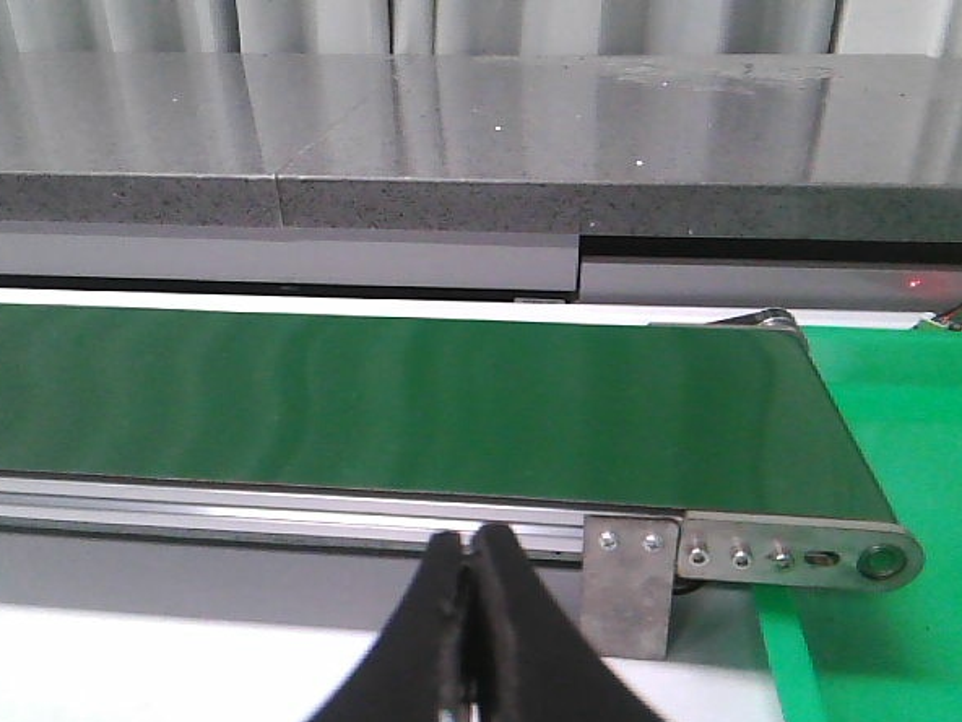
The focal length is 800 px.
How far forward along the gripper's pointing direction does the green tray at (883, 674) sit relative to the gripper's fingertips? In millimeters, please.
149

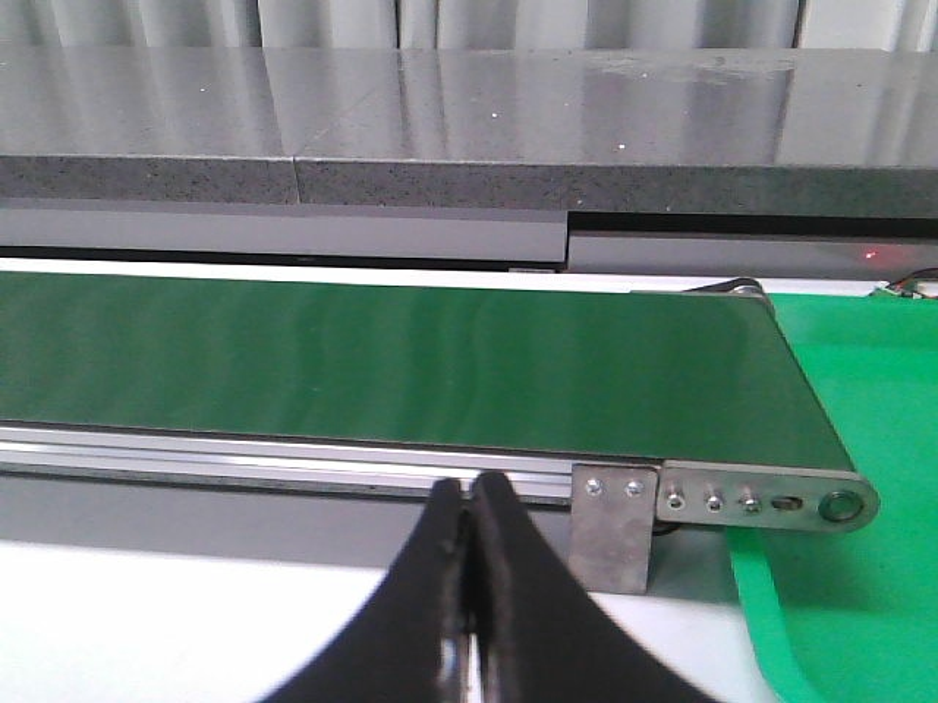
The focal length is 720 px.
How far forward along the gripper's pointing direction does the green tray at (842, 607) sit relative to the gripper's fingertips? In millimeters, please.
150

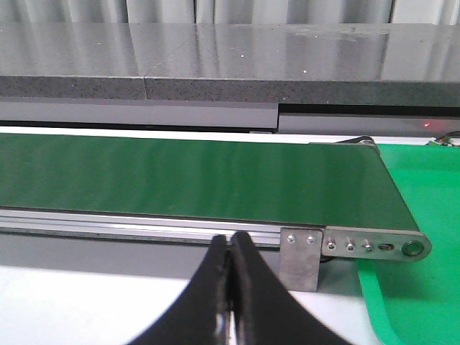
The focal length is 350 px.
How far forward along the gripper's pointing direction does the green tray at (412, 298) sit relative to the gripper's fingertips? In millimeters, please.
148

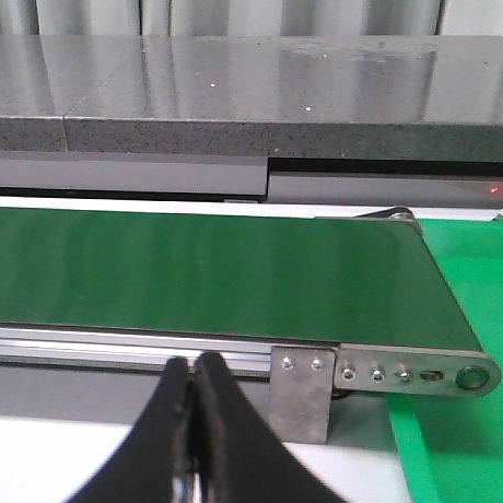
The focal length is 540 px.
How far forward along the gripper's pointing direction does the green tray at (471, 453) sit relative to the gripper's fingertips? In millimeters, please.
149

